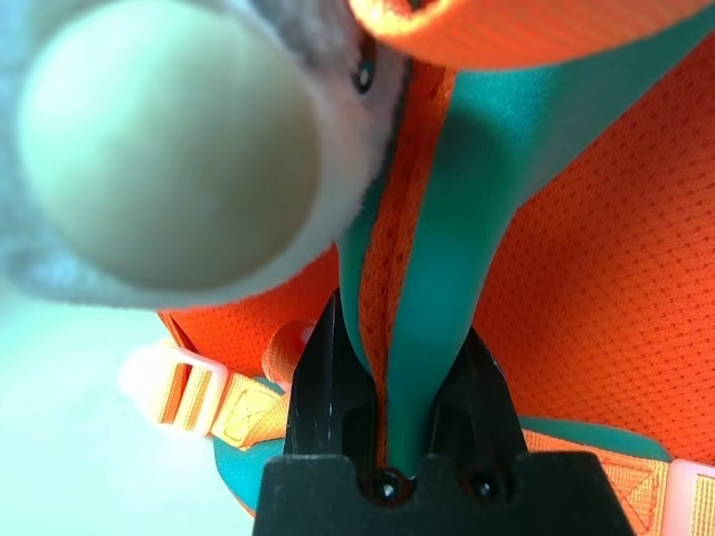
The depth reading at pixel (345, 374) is 8.5 centimetres.
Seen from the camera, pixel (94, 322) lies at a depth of 27.8 centimetres.
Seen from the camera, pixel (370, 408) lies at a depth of 8.0 centimetres.
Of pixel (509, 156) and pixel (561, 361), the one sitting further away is pixel (561, 361).
